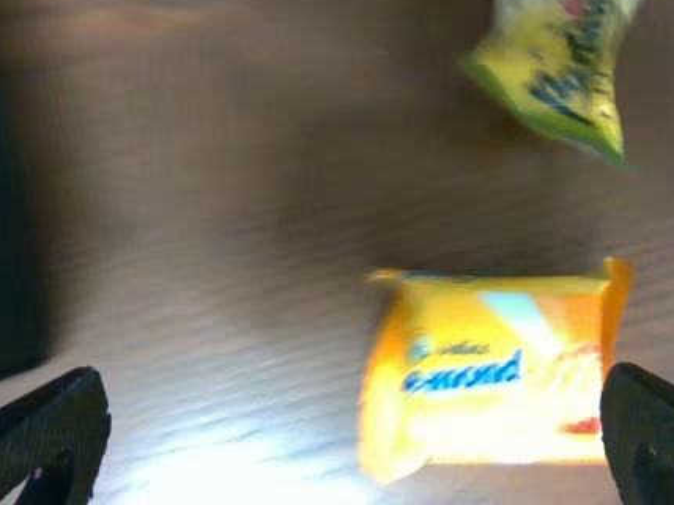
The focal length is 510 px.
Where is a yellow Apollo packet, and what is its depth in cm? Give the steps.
Location: (493, 357)
Edge pixels: (491, 278), (500, 462)
Span in the image = √((500 − 491)² + (462 − 278)²) = 184 px
Real span ≈ 5.1 cm
Depth = focal length × real span ÷ span in the image = 510 × 5.1 ÷ 184 = 14.1 cm
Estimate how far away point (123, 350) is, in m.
0.169
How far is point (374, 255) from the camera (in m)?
0.171
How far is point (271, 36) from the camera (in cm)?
18.0
